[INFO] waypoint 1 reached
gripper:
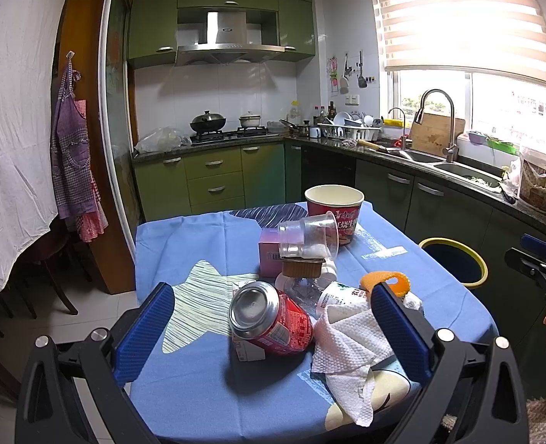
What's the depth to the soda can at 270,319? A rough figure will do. 21 cm
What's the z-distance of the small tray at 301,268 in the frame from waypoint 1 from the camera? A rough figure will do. 34 cm
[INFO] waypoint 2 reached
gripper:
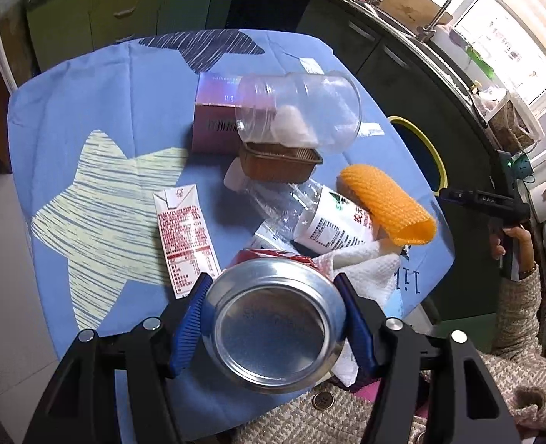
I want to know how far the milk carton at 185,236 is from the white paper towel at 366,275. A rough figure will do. 15 cm
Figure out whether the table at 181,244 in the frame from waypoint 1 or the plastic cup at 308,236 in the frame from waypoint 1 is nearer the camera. The plastic cup
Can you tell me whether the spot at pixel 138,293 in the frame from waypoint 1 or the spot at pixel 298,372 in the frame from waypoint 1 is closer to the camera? The spot at pixel 298,372 in the frame from waypoint 1
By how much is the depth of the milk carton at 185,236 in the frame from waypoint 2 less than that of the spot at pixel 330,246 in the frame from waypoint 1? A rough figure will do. 17 cm
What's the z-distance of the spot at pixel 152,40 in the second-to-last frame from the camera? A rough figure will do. 128 cm
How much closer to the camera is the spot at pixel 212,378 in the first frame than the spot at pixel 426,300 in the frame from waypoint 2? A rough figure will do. 85 cm
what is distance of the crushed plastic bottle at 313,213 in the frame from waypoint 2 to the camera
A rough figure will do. 20 cm
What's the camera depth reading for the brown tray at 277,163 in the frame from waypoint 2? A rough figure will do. 18 cm
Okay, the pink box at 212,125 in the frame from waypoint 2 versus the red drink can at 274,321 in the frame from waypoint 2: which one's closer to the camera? The red drink can
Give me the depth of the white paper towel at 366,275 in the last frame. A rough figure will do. 19 cm
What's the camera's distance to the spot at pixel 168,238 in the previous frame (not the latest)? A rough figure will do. 55 cm
